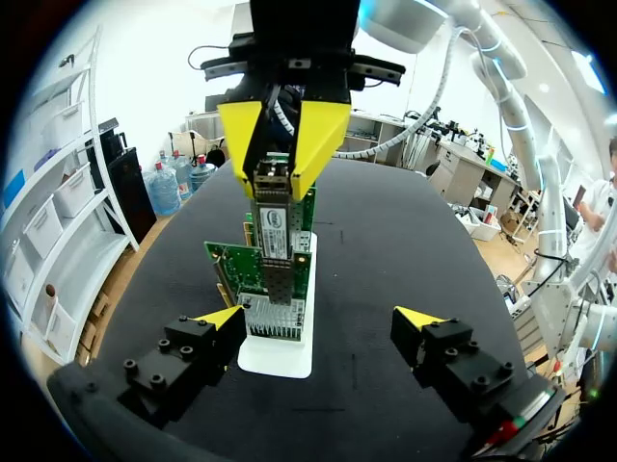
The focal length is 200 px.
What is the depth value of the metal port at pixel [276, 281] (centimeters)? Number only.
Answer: 11.1
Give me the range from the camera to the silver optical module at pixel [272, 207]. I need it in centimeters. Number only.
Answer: 8.0
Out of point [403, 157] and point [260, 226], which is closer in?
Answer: point [260, 226]
